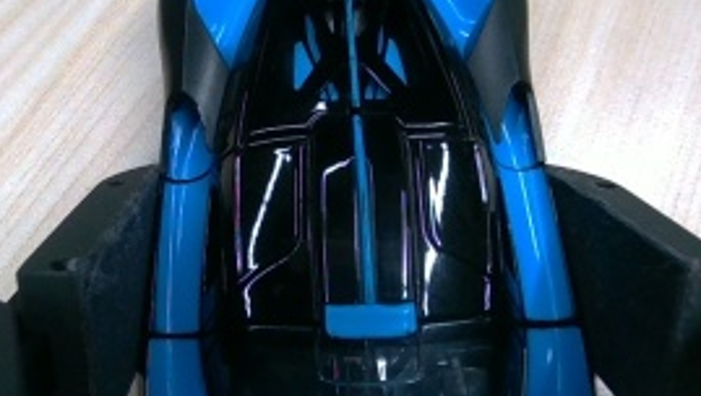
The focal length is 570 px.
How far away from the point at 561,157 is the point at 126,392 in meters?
0.094

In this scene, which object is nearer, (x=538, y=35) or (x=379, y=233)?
(x=379, y=233)

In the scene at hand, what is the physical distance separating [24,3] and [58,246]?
0.091m

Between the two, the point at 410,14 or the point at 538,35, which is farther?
the point at 538,35

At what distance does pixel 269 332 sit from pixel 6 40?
3.97 inches

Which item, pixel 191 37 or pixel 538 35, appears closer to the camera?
pixel 191 37

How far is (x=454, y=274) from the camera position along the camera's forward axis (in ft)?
0.245

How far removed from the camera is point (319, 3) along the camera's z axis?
85 mm

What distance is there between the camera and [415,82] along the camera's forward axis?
82 mm

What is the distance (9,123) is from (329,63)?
0.259ft

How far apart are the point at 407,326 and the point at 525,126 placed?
3.6cm

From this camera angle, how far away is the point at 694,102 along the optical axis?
0.127 meters

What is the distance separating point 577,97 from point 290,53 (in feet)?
0.236

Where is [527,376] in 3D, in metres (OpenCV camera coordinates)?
(0.022, 0.022, 0.075)

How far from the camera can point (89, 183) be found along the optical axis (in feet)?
0.368

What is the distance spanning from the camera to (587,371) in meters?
0.076

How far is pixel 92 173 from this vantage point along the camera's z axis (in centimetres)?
11.3

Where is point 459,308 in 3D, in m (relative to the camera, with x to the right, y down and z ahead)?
(0.014, 0.014, 0.074)

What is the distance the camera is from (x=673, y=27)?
134 mm

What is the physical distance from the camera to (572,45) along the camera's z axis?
0.428 feet

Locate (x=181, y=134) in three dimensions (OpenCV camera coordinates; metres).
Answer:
(-0.025, -0.010, 0.082)
